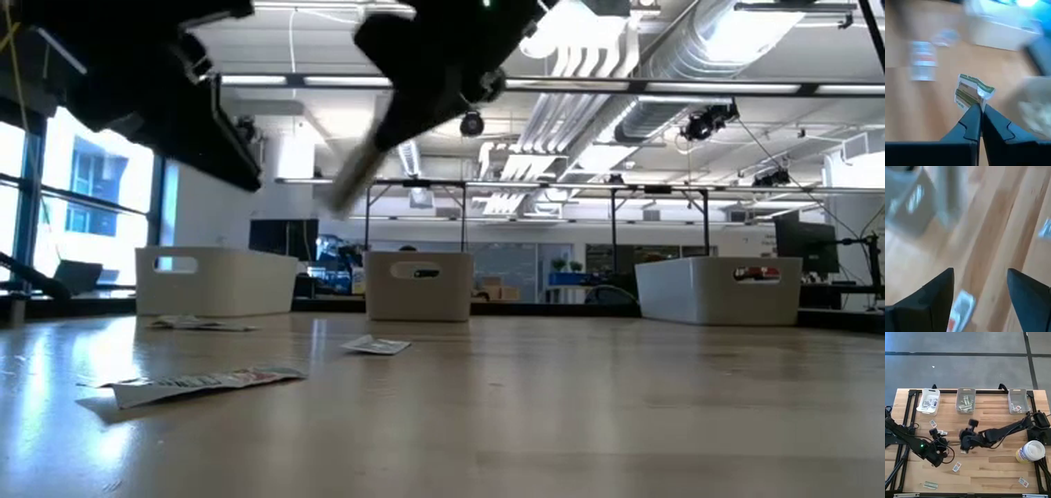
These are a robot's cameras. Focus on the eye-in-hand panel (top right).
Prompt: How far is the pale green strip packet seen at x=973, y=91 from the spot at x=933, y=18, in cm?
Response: About 32.3 cm.

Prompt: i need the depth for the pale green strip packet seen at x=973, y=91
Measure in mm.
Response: About 117 mm.

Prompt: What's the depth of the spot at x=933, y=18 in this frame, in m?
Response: About 0.375 m.

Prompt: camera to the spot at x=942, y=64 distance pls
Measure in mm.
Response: About 316 mm.

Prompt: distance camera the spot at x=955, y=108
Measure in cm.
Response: About 27.8 cm.

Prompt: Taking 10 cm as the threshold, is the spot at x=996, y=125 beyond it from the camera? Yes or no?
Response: No.

